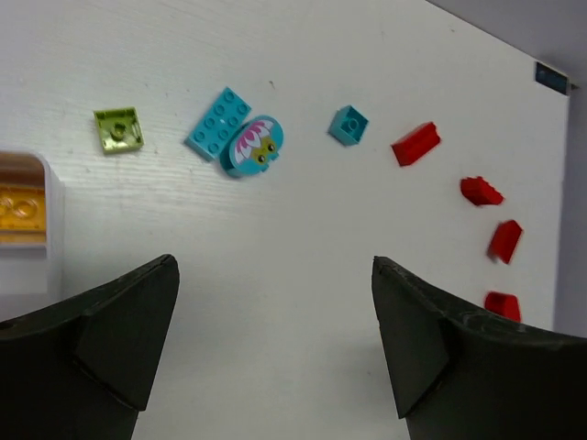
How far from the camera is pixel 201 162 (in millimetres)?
347

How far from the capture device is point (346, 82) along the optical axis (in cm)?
42.2

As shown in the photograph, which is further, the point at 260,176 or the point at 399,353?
the point at 260,176

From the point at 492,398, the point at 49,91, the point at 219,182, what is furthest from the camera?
the point at 219,182

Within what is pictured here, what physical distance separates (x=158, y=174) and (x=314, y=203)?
16.9 centimetres

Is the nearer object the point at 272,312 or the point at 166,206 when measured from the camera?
the point at 166,206

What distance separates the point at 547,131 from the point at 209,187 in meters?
0.61

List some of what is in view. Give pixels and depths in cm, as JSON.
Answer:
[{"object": "small cyan brick", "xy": [348, 125], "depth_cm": 39.8}, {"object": "yellow brick", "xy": [20, 209], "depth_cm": 26.4}, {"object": "lime brick", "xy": [118, 129], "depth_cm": 29.6}, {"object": "cyan plate", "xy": [219, 123], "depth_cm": 33.4}]

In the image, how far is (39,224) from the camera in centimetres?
26.8

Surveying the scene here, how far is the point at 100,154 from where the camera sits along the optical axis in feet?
1.01

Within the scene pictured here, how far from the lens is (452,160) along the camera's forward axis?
0.51 metres

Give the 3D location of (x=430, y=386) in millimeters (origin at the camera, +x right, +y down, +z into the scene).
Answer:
(36, 40, 89)

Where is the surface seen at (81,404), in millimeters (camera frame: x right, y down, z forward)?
(-47, 41, 81)

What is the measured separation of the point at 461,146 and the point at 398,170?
13.0 cm

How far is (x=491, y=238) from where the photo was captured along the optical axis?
21.94 inches

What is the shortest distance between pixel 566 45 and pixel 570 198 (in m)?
0.28

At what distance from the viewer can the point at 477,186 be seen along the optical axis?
497 millimetres

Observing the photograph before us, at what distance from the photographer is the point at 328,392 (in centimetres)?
42.5
